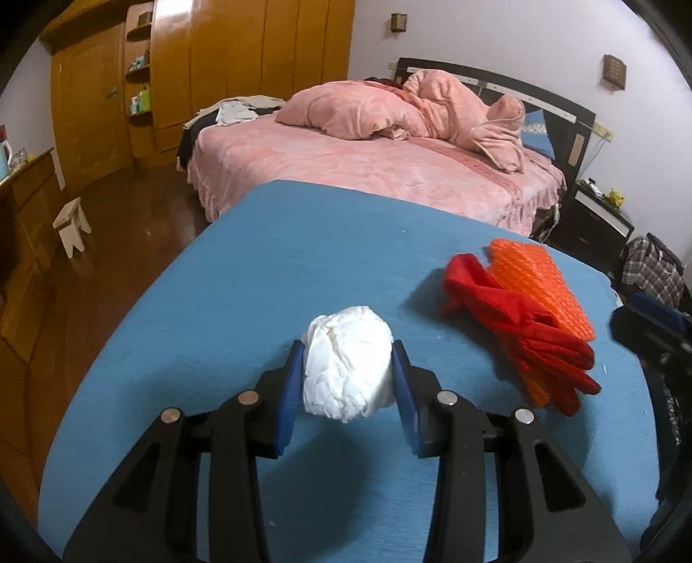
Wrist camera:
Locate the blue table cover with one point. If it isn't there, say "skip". x=260, y=260
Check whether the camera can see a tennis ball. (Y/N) N
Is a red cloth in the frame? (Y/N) Y
